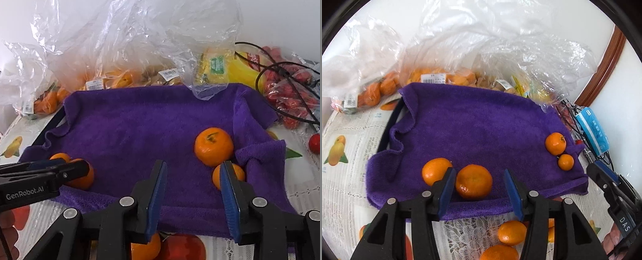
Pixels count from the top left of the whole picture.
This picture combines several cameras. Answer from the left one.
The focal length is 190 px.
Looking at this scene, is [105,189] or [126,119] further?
[126,119]

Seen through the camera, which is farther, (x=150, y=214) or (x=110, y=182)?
(x=110, y=182)

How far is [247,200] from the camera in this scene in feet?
0.25

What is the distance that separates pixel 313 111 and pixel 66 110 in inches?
16.48

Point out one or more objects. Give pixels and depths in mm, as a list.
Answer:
- small red fruit (317,144): 179 mm

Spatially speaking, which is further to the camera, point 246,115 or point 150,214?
point 246,115

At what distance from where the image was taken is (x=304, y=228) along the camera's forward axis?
2.14 inches

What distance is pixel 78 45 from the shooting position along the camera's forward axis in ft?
0.88

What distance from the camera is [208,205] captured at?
0.595 feet

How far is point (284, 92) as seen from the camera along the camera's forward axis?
0.774 feet

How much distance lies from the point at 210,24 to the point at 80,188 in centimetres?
26.7

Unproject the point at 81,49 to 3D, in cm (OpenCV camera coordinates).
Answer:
(-13.9, -13.2, 28.7)

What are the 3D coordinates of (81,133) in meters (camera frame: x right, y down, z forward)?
(-0.139, 0.007, 0.316)

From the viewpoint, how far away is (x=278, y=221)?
0.190 feet

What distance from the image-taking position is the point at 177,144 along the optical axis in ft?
0.83

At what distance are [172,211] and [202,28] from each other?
22.9cm

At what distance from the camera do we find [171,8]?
209 mm

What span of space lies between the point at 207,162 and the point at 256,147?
0.06 m
